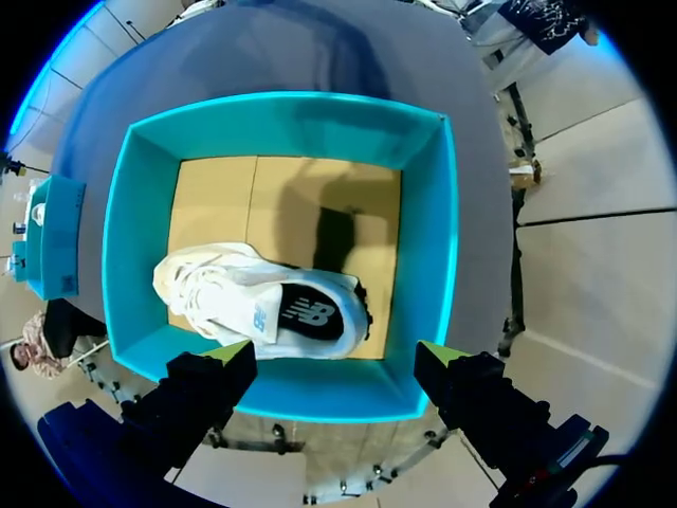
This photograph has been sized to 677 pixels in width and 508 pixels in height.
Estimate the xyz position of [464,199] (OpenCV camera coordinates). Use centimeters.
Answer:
(20.9, -9.7, 31.3)

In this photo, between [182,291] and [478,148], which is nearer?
[182,291]

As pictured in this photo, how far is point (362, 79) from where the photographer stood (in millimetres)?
300

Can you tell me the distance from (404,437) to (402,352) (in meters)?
1.51

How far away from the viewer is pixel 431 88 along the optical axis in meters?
0.31

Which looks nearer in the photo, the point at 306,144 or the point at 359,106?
the point at 359,106

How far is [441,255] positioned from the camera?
0.18m

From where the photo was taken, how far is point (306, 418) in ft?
0.54

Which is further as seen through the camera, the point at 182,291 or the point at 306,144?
the point at 306,144

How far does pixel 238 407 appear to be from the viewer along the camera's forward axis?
0.528ft

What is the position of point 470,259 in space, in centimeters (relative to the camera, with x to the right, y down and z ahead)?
(21.6, 0.1, 31.6)

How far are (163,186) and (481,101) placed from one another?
62.4 centimetres

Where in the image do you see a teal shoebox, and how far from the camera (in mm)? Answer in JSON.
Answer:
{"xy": [450, 212], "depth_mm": 170}

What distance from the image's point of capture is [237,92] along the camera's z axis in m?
0.29

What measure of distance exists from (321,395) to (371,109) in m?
0.28

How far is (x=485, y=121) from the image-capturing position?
1.027 feet

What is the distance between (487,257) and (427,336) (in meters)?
0.23

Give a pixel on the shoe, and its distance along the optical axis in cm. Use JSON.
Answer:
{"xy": [259, 302], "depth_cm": 19.7}

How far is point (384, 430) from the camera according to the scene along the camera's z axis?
3.720ft
